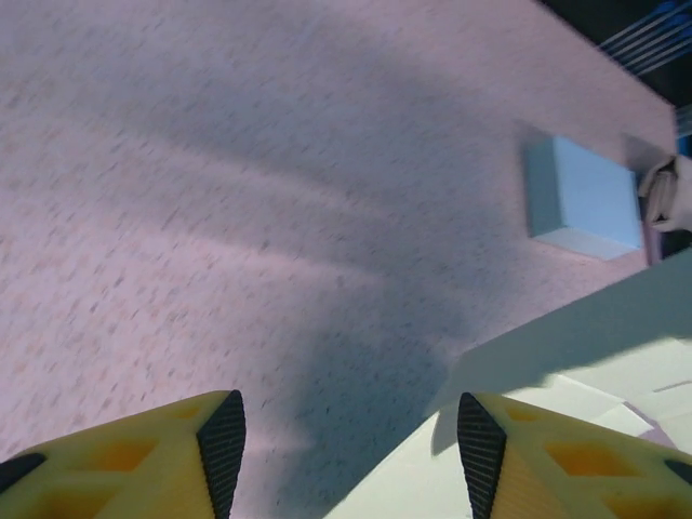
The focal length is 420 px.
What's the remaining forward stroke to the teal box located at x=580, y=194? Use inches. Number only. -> 14.4
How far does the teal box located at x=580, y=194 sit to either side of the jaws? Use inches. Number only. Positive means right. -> +9.5
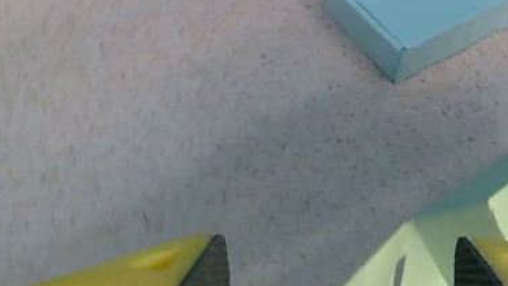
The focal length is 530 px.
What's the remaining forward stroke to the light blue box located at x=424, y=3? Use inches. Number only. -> 15.3
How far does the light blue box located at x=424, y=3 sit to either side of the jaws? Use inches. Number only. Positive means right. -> +2.9
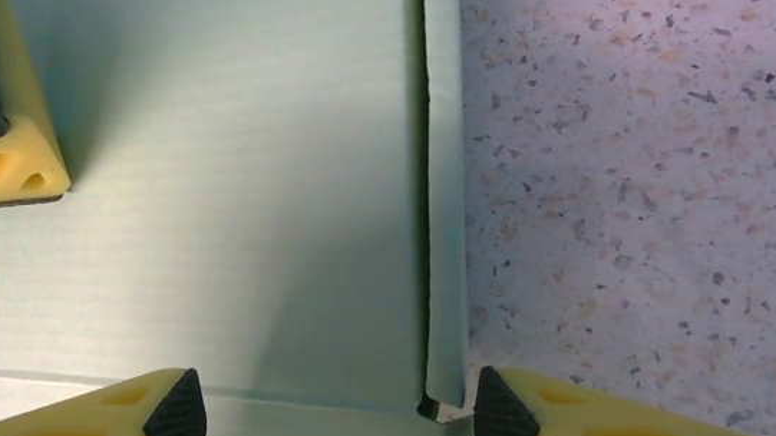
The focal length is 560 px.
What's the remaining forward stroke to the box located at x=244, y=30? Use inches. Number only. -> 1.7
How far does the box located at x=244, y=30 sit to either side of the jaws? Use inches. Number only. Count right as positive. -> -0.7
